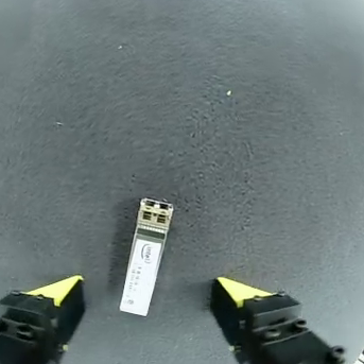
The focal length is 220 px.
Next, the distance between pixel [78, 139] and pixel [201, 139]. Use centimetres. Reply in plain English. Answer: Around 5.8 centimetres.
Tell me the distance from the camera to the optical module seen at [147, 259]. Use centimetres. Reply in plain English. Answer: I'd say 9.0 centimetres.
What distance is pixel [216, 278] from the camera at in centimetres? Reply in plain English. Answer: It's about 9.8 centimetres away.
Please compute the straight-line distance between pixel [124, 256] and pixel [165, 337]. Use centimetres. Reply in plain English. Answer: 5.0 centimetres
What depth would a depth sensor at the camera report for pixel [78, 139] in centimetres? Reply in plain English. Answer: Around 9.6 centimetres.
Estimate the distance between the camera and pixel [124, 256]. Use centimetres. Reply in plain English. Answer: I'd estimate 9.6 centimetres.
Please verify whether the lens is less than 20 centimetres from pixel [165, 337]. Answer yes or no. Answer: Yes.
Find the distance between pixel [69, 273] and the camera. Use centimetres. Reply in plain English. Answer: I'd say 9.3 centimetres.
